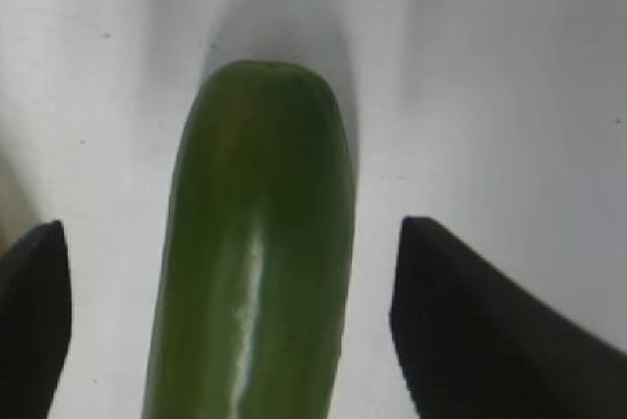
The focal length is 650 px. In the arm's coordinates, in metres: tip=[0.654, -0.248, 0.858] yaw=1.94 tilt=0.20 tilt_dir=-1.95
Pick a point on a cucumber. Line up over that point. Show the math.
Cucumber: at (243, 357)
Spot straight below the gripper: (241, 221)
Offset right in the image ≈ 0.001 m
Offset up in the image ≈ -0.030 m
Image right, in the arm's axes = (cos(yaw), sin(yaw)) = (cos(1.94), sin(1.94)) = (-0.361, 0.933)
Image up, in the arm's axes = (-sin(yaw), cos(yaw)) = (-0.933, -0.361)
Move = offset right * image right + offset up * image up = 0.001 * (-0.361, 0.933) + (-0.030) * (-0.933, -0.361) = (0.028, 0.012) m
New position = tip + move = (0.654, -0.248) + (0.028, 0.012) = (0.682, -0.236) m
Distance to move = sqrt(0.028^2 + 0.012^2) = 0.030 m
Lined up already (within 0.02 m)? 0.030 >= 0.02, so no
